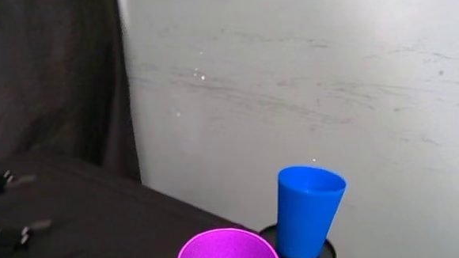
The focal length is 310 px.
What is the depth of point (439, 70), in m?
0.508
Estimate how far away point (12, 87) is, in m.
0.718
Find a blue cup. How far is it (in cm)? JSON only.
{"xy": [296, 233], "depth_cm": 29.4}
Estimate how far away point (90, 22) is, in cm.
80.9
